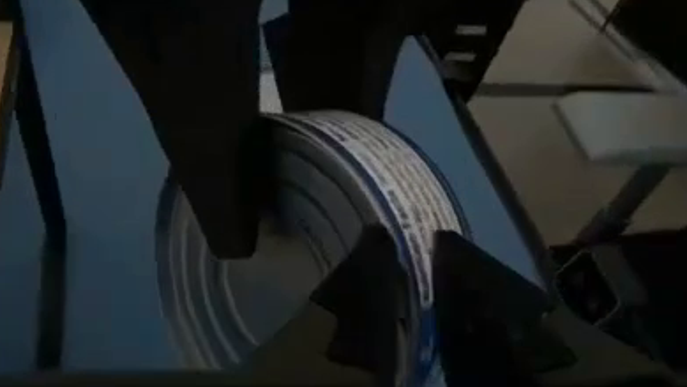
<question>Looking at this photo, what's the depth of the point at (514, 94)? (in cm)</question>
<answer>I'd say 194.6 cm.</answer>
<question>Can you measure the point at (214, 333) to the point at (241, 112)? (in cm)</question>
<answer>Roughly 5.5 cm in a straight line.</answer>
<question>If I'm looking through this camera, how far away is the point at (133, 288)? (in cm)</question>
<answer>That's 32.8 cm.</answer>
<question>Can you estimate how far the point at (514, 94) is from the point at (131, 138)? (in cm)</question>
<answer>~174.7 cm</answer>
